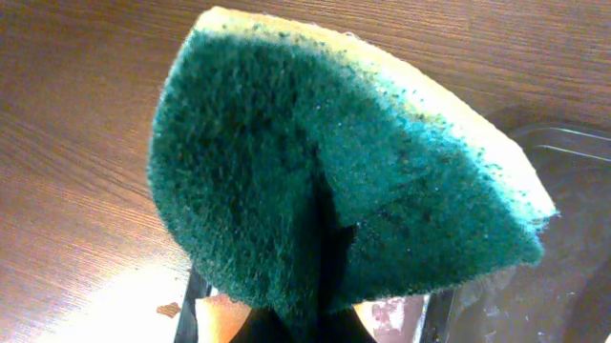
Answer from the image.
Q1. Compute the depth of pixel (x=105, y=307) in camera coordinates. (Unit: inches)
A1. ~11.8 in

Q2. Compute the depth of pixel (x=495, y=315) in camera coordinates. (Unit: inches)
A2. ~9.2 in

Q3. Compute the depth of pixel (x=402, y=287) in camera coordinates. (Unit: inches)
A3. ~2.5 in

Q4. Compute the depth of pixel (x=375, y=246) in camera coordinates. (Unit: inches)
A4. ~2.5 in

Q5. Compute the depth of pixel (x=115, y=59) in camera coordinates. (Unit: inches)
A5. ~13.0 in

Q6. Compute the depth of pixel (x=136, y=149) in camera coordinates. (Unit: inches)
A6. ~12.3 in

